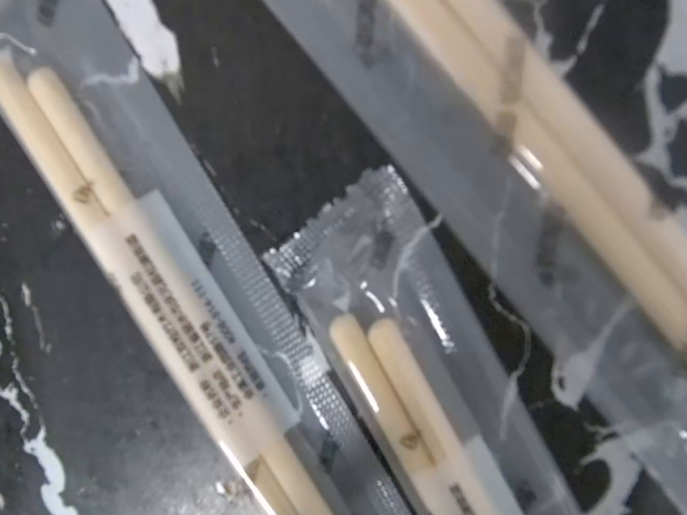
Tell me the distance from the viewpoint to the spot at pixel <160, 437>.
9.8 cm
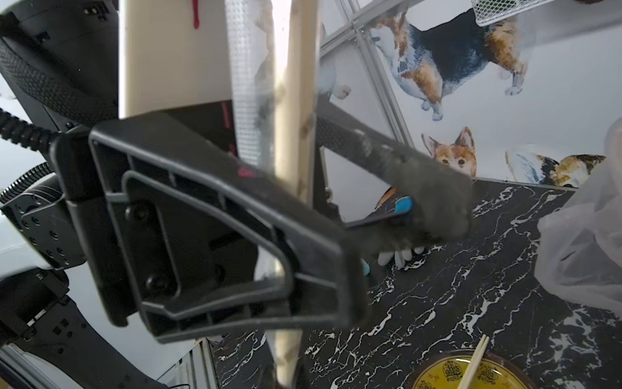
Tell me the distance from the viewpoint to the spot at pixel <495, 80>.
63.9 cm
